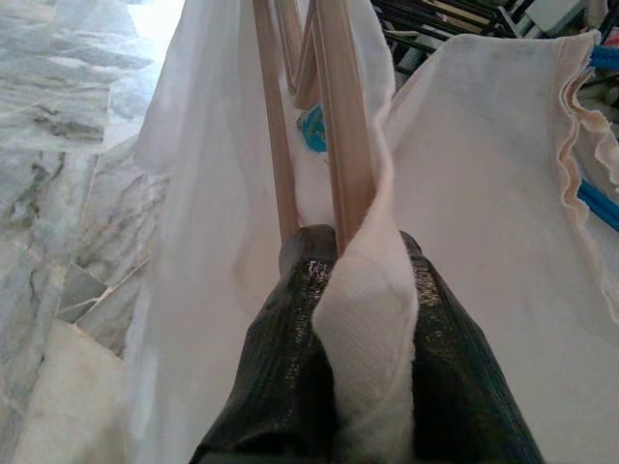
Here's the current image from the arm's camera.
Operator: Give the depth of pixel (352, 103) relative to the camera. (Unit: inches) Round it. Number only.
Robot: 3
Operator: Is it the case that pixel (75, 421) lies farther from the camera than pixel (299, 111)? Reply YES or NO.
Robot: YES
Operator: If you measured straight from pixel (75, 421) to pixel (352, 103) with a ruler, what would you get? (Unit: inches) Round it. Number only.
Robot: 30
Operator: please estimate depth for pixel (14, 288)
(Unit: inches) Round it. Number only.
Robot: 29
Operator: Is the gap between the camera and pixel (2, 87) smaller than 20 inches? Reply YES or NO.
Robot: NO
